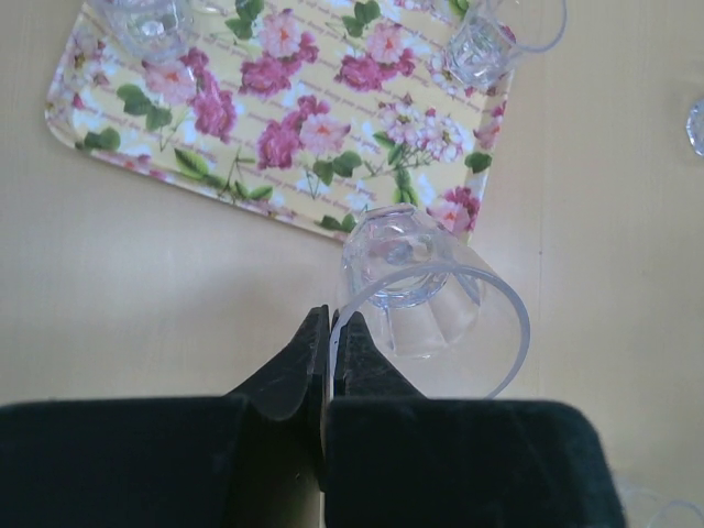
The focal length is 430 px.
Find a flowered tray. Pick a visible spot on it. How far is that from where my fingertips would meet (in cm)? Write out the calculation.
Where the fingertips would meet: at (338, 317), depth ≈ 14.9 cm
Flowered tray: at (306, 114), depth ≈ 31.0 cm
Ahead = object depth - fingertip depth = 31.0 - 14.9 = 16.1 cm
Right of the fingertips ≈ -2.9 cm
Down from the fingertips ≈ -12.8 cm
Distance = sqrt(ahead^2 + right^2 + down^2) = sqrt(16.1^2 + (-2.9)^2 + (-12.8)^2) = 20.8 cm
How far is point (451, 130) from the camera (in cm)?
34.3
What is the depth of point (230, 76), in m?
0.296
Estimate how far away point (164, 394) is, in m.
0.283
